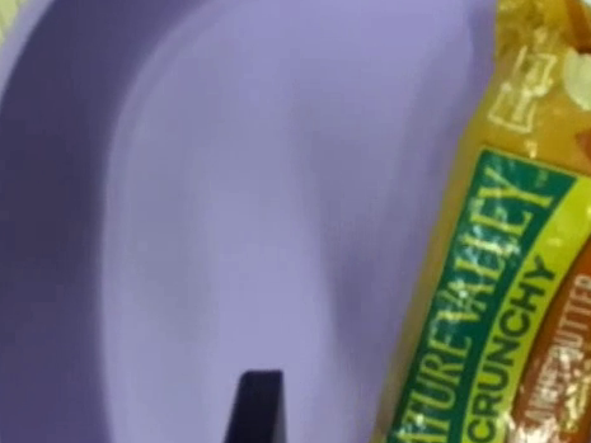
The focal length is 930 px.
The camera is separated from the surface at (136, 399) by 20.0 centimetres.
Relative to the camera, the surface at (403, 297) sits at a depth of 19.1 centimetres.
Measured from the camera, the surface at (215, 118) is 18.7 centimetres away.
